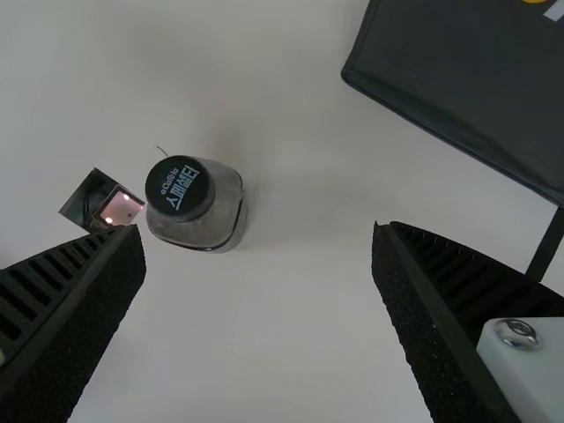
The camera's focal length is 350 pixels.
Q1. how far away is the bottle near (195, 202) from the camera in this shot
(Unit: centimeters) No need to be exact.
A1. 20

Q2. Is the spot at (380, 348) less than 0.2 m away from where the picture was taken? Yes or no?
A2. no

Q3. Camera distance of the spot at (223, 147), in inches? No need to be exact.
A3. 15

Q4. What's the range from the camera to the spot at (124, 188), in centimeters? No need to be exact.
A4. 37

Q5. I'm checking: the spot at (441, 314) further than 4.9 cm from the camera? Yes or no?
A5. yes

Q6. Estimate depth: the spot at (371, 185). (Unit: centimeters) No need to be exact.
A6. 38

